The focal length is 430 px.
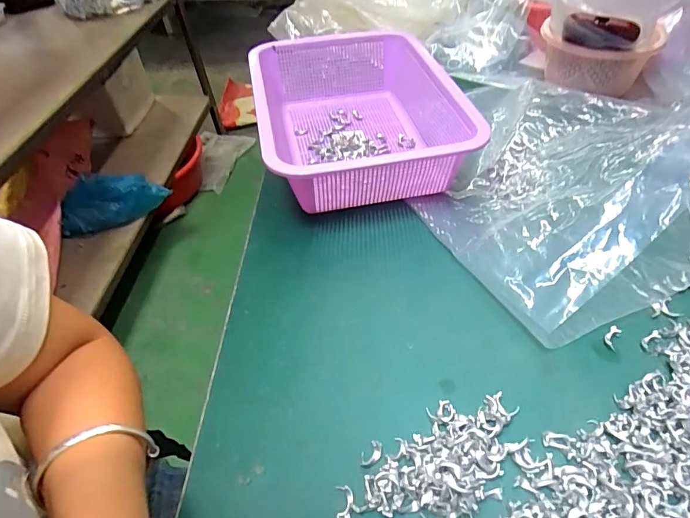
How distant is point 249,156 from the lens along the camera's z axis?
5.408 feet

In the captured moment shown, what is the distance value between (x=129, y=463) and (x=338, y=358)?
15.7 centimetres

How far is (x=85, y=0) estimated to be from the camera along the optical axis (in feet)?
4.187

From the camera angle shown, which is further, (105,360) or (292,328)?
(292,328)

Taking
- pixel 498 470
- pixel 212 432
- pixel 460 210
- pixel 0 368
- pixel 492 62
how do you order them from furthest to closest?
pixel 492 62, pixel 460 210, pixel 212 432, pixel 498 470, pixel 0 368

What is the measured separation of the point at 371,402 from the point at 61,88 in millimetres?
958

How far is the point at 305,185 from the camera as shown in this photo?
39.2 cm

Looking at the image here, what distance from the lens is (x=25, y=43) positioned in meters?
1.194

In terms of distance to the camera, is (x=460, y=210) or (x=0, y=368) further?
(x=460, y=210)

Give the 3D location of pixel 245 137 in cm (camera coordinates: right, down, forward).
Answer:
(-39.4, -48.5, 173.7)

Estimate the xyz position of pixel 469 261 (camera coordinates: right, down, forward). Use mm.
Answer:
(114, 2, 393)

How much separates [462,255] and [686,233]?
8.54 inches

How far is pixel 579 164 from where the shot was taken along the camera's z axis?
39.7cm

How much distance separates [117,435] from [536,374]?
287 millimetres

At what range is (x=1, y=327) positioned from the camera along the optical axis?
249mm

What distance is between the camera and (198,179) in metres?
1.593

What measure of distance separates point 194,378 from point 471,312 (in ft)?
3.310

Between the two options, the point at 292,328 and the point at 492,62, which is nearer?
the point at 292,328

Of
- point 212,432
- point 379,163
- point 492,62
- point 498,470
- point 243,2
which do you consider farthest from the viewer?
point 243,2

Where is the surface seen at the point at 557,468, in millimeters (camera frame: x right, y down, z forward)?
(138, 136, 276)

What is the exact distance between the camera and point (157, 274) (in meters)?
1.358

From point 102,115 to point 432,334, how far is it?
1480mm

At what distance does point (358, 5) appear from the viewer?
25.77 inches
